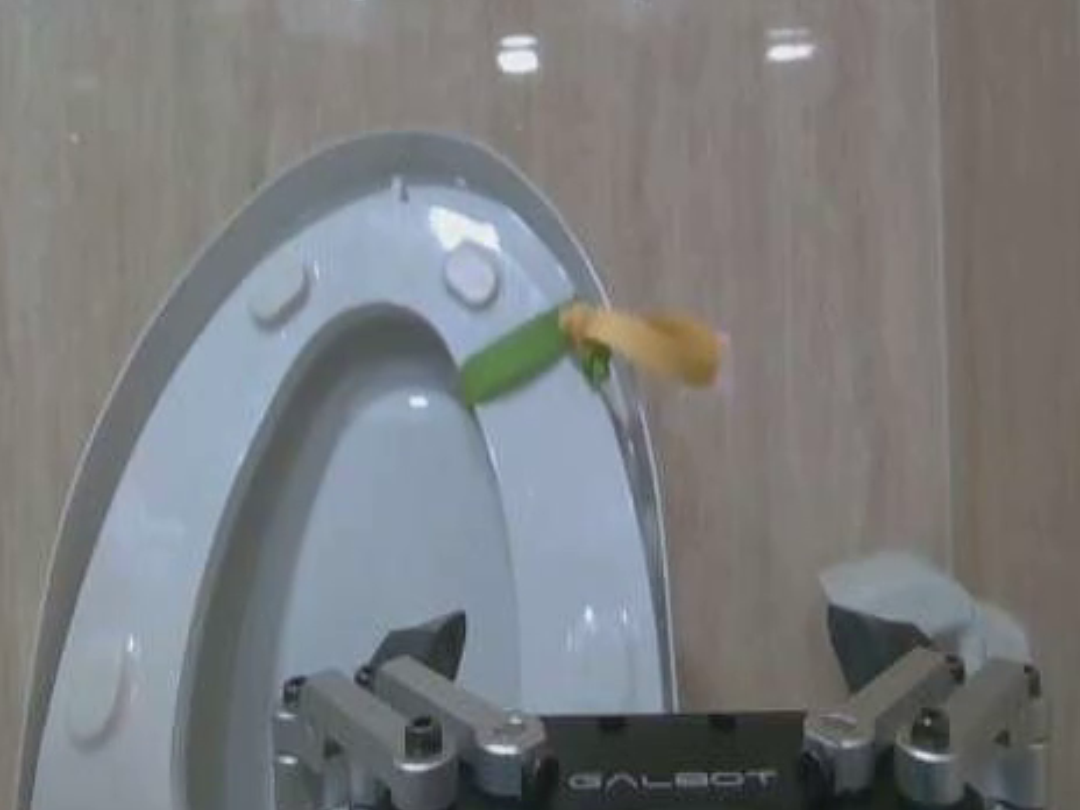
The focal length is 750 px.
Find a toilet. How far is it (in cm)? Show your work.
Position in the image: (292, 494)
Edge pixels: (57, 541), (662, 541)
Size in pixels = 662 - 57 = 605 px
Actual size ≈ 37.5 cm
Distance from the camera = focal length * actual size / size in pixels = 750 * 37.5 / 605 = 46.5 cm
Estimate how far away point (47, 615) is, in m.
0.445
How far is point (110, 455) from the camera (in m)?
0.482
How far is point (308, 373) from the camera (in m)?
0.502
